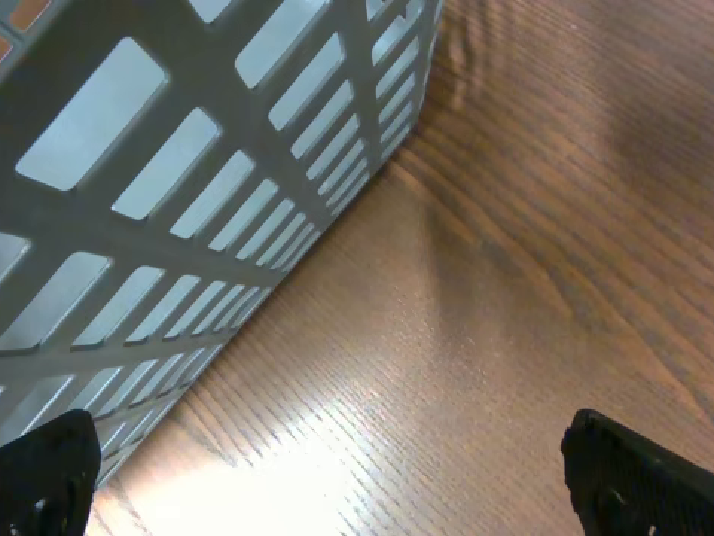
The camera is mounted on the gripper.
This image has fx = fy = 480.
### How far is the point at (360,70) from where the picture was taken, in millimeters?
155 millimeters

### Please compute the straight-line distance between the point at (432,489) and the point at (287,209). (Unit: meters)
0.165 meters

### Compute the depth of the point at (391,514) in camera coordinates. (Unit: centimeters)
25.3 centimeters

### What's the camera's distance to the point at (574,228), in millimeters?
264 millimeters

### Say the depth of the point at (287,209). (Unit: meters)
0.192 meters

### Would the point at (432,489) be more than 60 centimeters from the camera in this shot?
No

